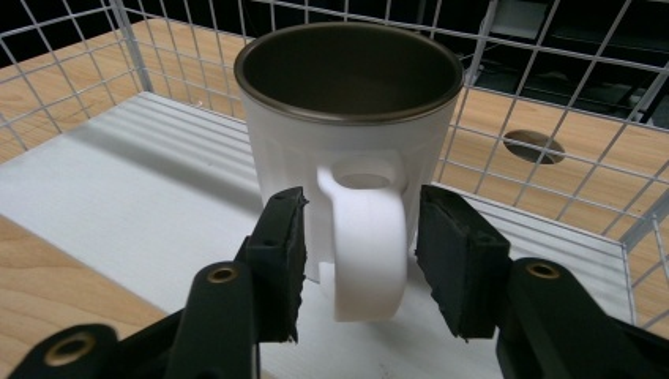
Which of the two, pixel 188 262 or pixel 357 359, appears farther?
pixel 188 262

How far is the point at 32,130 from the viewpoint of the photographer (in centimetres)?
29.1

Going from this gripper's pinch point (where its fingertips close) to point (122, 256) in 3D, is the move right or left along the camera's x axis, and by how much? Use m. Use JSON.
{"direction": "left", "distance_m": 0.125}

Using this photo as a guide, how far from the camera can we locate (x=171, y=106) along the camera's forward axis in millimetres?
300

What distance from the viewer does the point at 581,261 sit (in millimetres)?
190

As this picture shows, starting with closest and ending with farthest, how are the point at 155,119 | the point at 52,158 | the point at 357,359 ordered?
the point at 357,359 < the point at 52,158 < the point at 155,119

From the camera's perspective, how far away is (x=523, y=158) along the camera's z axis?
27.7cm

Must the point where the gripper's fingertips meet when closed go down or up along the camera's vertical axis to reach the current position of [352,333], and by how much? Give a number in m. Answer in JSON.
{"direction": "down", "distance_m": 0.058}

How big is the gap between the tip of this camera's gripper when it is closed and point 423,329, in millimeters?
82

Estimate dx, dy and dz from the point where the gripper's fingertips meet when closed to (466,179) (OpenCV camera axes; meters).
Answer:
(0.089, -0.017, 0.141)

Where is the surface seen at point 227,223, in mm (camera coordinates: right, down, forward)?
(-63, 20, 205)

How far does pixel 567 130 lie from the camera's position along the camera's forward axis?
310 mm

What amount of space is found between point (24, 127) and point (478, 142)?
15.37 inches

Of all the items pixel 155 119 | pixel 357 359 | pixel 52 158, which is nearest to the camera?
pixel 357 359

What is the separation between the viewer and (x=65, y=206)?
21.5 cm

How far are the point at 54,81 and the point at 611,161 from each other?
1.750ft

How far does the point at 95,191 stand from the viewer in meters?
0.224

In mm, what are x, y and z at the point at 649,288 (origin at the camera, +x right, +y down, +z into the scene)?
(179, 55, 192)

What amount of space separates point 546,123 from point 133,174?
350 millimetres

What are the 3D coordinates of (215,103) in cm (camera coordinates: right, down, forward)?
(-11.2, -8.3, 32.5)

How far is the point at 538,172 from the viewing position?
26.4 centimetres

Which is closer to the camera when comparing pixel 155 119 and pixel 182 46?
pixel 155 119

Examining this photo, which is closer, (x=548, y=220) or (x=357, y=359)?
(x=357, y=359)

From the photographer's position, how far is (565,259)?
19.1 cm

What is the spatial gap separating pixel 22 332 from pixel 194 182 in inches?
4.52

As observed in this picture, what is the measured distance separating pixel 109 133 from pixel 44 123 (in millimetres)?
79

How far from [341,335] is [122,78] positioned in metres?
0.355
